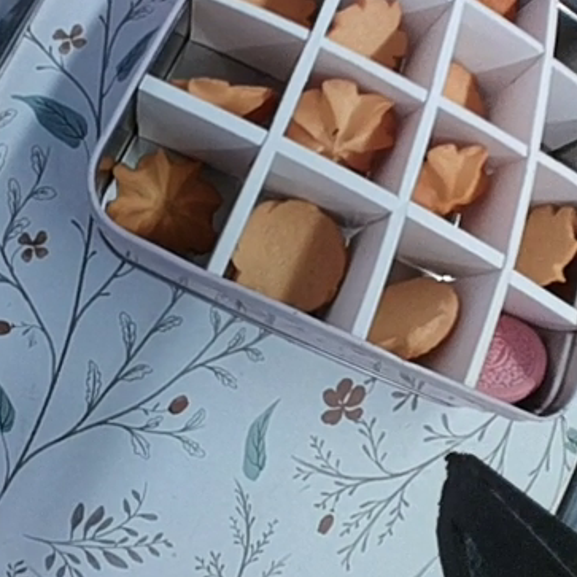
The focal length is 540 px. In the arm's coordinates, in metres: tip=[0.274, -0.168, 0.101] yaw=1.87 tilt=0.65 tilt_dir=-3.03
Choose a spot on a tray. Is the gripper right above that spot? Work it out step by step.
Tray: pixel (552, 67)
Going straight down, the gripper lands at: (174, 410)
Error right in the image ≈ 0.148 m
Error up in the image ≈ 0.129 m
Image right, in the arm's axes = (cos(yaw), sin(yaw)) = (cos(1.87), sin(1.87)) = (-0.295, 0.956)
Image up, in the arm's axes = (-sin(yaw), cos(yaw)) = (-0.956, -0.295)
Move = error right * image right + error up * image up = 0.148 * (-0.295, 0.956) + 0.129 * (-0.956, -0.295) = (-0.167, 0.103) m
New position = tip + move = (0.274, -0.168) + (-0.167, 0.103) = (0.107, -0.065) m
Length of the move = sqrt((-0.167)^2 + 0.103^2) = 0.196 m
Lined up (within 0.02 m)? 0.196 >= 0.02, so no
